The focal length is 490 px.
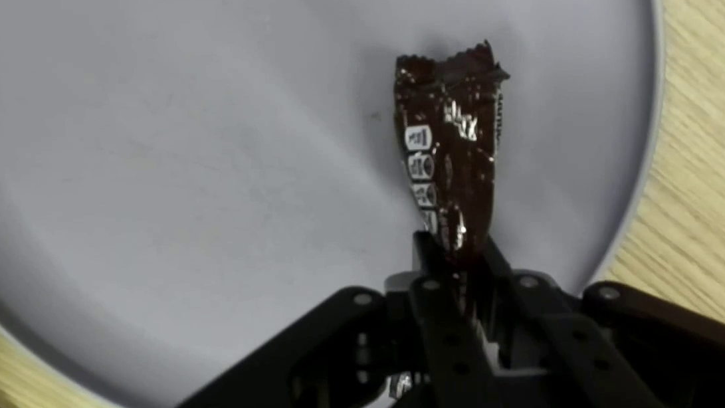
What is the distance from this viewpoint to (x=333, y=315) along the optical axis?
11.4 centimetres

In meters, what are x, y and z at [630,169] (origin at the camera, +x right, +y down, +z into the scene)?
(0.093, -0.012, 0.169)

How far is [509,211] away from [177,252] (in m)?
0.13

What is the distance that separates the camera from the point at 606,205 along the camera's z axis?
6.81 inches

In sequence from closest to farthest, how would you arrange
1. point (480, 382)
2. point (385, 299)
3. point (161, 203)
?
point (480, 382) < point (385, 299) < point (161, 203)

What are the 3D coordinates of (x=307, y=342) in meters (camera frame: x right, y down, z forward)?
(-0.012, 0.030, 0.104)

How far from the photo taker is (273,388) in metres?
0.09

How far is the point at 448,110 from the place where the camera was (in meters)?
0.13

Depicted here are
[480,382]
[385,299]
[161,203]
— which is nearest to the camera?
[480,382]

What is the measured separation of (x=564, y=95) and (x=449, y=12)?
0.05 m

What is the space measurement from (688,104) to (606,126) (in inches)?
1.21

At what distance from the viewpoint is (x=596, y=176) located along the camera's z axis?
172 millimetres

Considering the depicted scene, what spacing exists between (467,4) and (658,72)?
6.5 centimetres

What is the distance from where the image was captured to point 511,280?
13.1cm

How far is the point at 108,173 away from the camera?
189 millimetres

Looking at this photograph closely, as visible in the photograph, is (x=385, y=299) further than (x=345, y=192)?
No

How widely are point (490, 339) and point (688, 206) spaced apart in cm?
10.0

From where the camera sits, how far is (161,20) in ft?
0.57

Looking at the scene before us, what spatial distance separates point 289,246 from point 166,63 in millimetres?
81

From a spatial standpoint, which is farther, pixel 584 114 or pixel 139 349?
pixel 139 349

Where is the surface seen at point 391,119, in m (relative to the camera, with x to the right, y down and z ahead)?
(0.010, -0.030, 0.176)

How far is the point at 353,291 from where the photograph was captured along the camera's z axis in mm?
123
